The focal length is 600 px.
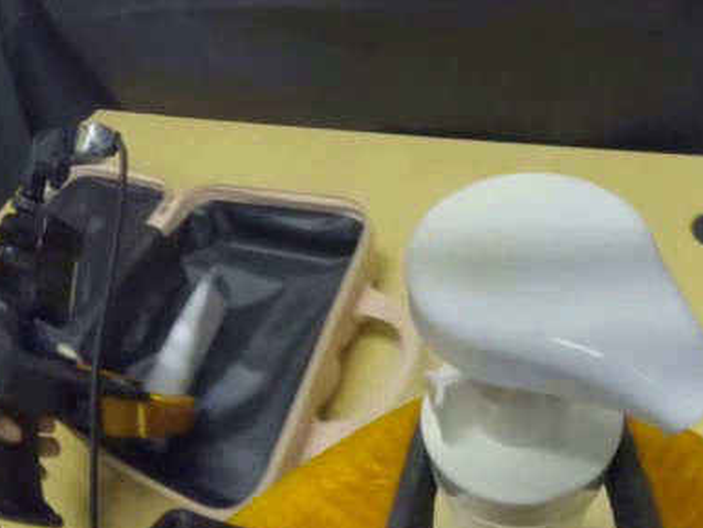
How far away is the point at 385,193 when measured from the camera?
2.158 feet

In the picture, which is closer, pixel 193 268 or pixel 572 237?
pixel 572 237

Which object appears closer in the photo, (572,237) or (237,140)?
(572,237)

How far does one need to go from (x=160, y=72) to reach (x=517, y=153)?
1.856 ft

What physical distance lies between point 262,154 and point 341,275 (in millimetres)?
278

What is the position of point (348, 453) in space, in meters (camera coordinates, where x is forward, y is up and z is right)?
(0.128, -0.050, -0.003)

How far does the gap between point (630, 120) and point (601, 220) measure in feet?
2.059

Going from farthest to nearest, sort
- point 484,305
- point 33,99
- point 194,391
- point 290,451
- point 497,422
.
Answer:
point 33,99 > point 194,391 > point 290,451 > point 497,422 > point 484,305

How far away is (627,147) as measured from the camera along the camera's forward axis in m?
0.642

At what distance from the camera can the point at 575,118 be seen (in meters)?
0.631

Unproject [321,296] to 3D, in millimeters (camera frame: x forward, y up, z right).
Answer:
(548, -35, -29)

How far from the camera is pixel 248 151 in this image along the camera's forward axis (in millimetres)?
763

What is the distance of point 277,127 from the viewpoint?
2.612 ft

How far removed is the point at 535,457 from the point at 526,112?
61.8 cm

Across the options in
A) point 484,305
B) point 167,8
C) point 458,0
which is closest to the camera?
point 484,305

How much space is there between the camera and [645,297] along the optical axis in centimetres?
7.6

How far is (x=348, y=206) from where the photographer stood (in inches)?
22.05

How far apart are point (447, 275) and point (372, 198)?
57.8 cm

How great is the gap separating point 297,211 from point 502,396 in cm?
50.3

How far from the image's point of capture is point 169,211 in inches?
24.49

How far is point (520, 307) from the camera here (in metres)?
0.077

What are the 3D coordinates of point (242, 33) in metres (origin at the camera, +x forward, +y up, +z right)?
(0.718, 0.334, -0.163)

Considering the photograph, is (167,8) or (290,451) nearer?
(290,451)
